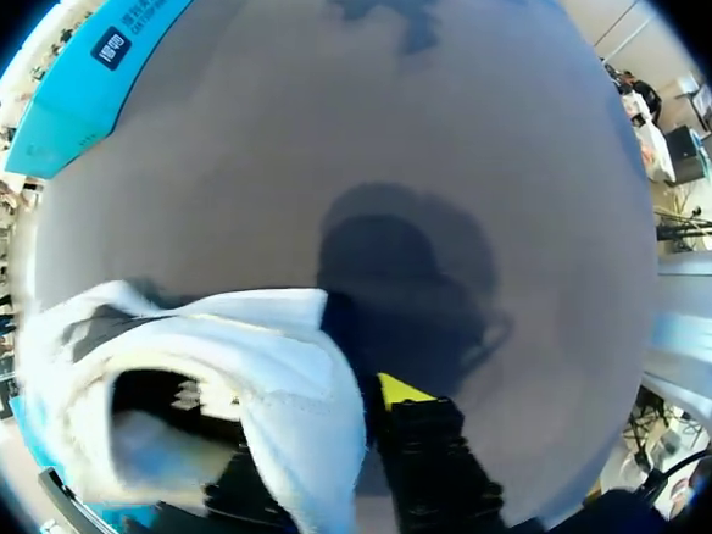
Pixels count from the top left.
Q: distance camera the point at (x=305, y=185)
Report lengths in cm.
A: Approx. 15.4 cm.
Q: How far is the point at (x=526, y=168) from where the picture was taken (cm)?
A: Approx. 14.7 cm.
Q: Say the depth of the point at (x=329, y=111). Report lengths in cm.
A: Approx. 15.4 cm.
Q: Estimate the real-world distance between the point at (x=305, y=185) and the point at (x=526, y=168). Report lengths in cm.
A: Approx. 15.5 cm.
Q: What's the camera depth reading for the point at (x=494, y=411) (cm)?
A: Approx. 14.3 cm.
